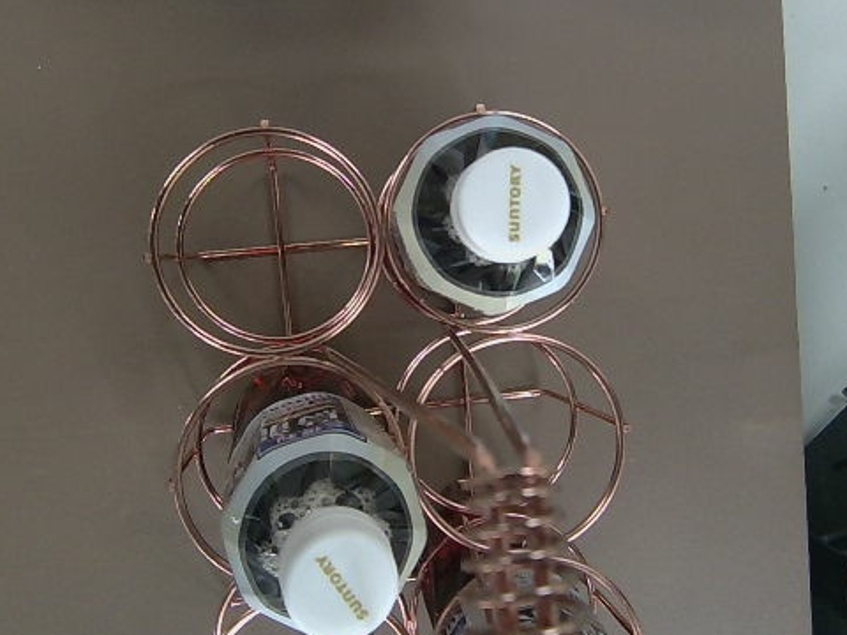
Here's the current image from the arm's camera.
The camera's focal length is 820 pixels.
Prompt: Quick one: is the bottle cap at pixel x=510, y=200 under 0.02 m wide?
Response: no

